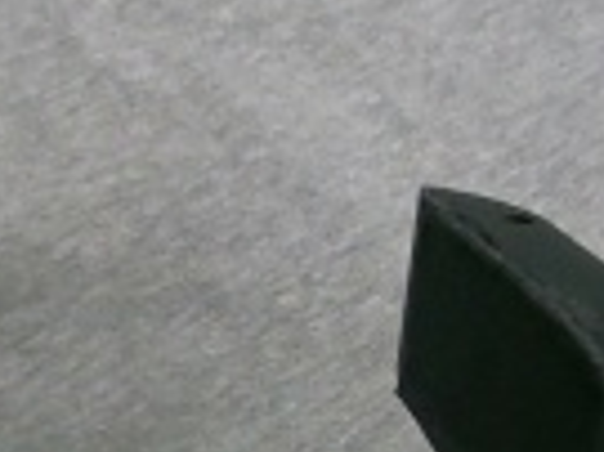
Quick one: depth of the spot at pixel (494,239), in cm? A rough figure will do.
9 centimetres from the camera.

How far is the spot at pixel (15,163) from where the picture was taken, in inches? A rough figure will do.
Maybe 6 inches.

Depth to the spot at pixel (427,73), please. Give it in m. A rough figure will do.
Approximately 0.20 metres.

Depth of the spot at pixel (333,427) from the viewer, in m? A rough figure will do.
Somewhere near 0.15 metres.

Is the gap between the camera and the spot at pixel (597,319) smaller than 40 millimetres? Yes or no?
No

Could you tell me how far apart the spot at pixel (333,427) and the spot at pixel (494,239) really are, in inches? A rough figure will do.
roughly 3 inches

